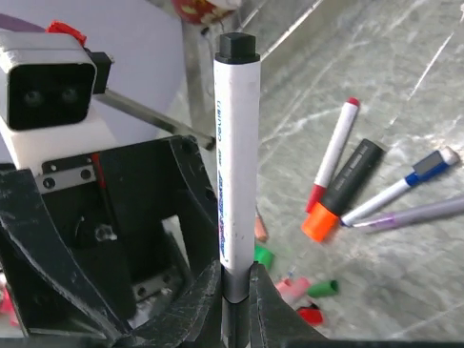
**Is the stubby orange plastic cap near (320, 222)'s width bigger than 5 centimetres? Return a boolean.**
False

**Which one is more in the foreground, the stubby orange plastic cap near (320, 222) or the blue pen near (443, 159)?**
The blue pen.

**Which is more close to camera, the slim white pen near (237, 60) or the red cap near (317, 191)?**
The slim white pen.

